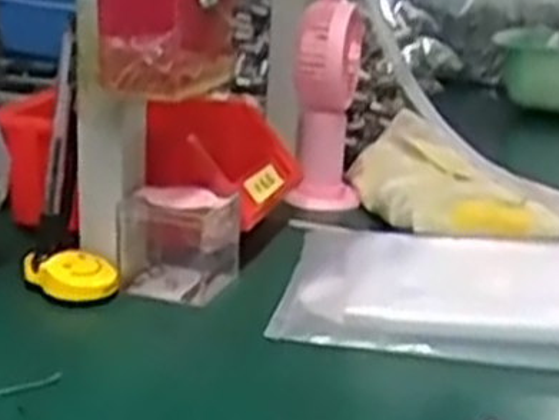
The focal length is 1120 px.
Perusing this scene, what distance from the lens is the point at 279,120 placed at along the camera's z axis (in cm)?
95.9

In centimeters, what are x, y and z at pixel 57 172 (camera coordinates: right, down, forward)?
(-13.1, -2.2, 66.6)

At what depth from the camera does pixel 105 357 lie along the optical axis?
2.056 feet

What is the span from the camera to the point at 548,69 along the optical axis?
132.4 cm

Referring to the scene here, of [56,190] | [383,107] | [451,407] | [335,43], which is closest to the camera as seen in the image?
[451,407]

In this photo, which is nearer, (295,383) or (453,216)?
(295,383)

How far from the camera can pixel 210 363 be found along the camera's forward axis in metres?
0.59

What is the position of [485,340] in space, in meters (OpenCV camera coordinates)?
(0.109, 0.069, 0.588)

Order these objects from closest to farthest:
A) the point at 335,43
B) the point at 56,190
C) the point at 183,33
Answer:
the point at 183,33, the point at 56,190, the point at 335,43

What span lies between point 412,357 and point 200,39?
211 mm

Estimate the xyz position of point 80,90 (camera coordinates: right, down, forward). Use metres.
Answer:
(-0.114, -0.068, 0.648)

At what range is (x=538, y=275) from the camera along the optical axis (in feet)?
2.17

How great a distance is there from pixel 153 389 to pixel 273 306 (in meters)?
0.08

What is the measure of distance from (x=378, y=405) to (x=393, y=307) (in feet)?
0.24

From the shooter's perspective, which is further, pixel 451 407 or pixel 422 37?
pixel 422 37

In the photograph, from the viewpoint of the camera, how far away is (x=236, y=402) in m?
0.58

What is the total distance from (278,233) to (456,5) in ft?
2.82

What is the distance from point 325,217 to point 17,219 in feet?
0.75

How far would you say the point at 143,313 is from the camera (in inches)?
25.17

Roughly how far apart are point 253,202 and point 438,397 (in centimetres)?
21.6

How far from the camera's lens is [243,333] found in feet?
1.95

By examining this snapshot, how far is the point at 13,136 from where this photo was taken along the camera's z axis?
73.7cm

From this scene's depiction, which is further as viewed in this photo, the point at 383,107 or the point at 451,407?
the point at 383,107
